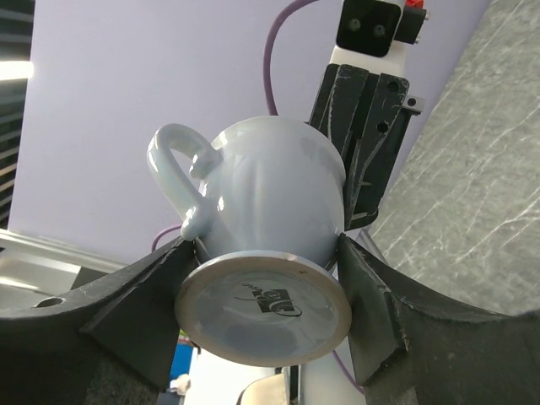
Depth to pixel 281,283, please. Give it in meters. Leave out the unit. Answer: 0.112
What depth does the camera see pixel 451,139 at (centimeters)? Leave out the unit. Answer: 66.5
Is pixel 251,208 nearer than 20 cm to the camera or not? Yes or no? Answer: yes
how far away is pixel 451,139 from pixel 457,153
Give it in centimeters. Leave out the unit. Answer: 4.4
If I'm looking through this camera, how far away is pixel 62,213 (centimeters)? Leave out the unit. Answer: 82.0
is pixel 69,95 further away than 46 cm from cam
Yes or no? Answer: yes
